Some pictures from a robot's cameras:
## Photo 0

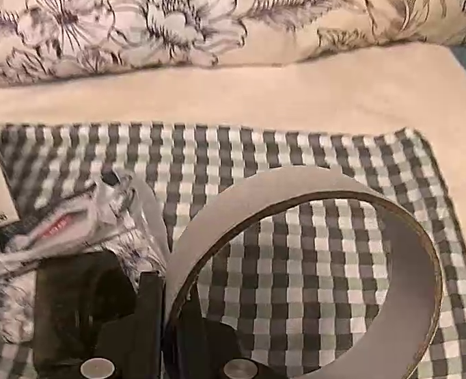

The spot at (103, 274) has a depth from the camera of 215 millimetres.
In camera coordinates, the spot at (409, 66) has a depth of 452 millimetres.
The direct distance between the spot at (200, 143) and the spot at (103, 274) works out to 159 millimetres.
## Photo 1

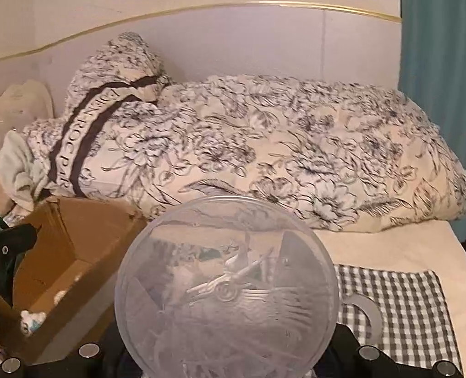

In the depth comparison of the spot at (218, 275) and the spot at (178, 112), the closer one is the spot at (218, 275).
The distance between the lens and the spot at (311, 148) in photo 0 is 339 millimetres.
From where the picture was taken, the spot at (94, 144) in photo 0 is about 344 millimetres away.
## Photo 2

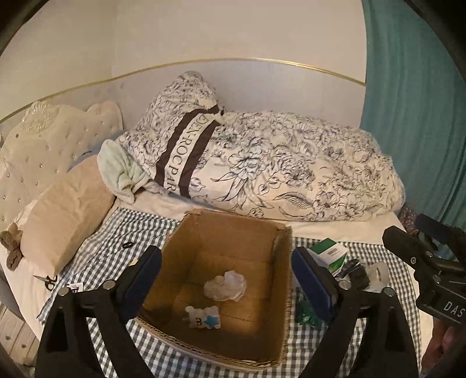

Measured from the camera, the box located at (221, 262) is 448 millimetres away.
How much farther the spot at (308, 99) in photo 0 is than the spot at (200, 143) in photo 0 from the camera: 52 millimetres.
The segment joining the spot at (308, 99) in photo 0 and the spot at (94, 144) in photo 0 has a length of 204 millimetres.
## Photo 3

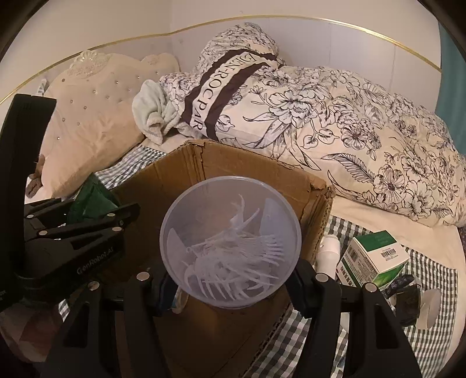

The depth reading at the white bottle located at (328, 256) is 248 millimetres.
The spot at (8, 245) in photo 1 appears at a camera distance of 134 millimetres.
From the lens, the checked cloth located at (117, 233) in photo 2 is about 512 millimetres away.
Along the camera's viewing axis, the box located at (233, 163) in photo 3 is 263 millimetres out.
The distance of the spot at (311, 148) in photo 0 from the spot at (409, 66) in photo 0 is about 214 millimetres.
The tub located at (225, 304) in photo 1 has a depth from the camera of 79 millimetres.
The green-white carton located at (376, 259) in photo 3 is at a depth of 171 millimetres.
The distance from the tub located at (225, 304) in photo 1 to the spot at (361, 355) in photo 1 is 46 millimetres.
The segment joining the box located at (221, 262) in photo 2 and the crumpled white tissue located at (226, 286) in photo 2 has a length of 91 millimetres.
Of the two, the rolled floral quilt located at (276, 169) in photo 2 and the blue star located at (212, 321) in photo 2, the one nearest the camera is the blue star.
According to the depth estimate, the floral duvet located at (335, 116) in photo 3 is 340 millimetres from the camera.
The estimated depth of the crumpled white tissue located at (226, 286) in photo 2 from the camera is 363 millimetres.
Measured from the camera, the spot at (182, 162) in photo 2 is 542 millimetres away.
